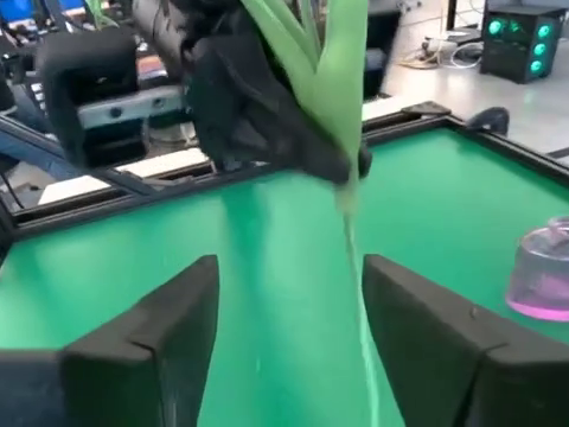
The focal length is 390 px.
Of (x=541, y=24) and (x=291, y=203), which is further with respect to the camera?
(x=541, y=24)

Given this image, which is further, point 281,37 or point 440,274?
point 440,274

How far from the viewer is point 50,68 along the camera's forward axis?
0.15m

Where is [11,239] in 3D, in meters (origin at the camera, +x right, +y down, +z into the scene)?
(-0.420, 0.039, 0.554)

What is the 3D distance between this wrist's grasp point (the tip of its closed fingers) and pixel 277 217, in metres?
0.41

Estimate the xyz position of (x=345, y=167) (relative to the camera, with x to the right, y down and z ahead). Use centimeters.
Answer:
(2.4, -1.8, 15.8)

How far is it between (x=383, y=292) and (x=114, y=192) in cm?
59.0

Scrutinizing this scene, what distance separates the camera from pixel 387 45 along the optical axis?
0.749 ft

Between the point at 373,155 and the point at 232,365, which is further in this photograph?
the point at 373,155

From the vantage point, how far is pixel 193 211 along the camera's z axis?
0.57m

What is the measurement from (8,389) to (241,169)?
59.0cm

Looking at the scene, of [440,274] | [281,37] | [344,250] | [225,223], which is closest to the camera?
[281,37]

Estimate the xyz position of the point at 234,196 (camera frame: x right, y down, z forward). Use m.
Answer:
(-0.078, -0.027, 0.588)

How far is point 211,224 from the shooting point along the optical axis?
0.53 m

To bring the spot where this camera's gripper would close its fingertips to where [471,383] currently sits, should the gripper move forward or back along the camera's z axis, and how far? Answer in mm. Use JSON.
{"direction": "back", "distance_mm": 45}

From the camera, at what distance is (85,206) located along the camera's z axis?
1.903ft

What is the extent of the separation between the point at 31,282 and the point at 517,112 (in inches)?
118.18

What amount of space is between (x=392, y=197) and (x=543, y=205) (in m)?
0.17

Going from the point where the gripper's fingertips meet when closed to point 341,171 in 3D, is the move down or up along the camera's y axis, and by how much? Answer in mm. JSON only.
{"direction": "up", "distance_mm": 35}

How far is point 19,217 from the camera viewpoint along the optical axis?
1.886ft

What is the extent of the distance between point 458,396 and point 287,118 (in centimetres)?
12.4

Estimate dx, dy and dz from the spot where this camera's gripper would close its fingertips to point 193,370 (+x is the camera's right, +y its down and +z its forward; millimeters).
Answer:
(-21, 16, -29)

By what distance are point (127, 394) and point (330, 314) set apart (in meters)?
0.34

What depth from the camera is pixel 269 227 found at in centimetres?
51.0

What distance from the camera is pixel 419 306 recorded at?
0.259 feet

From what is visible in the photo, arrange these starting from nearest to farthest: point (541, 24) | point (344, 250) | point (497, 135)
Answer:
point (344, 250) < point (497, 135) < point (541, 24)

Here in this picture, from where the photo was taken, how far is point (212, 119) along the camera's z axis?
180 mm
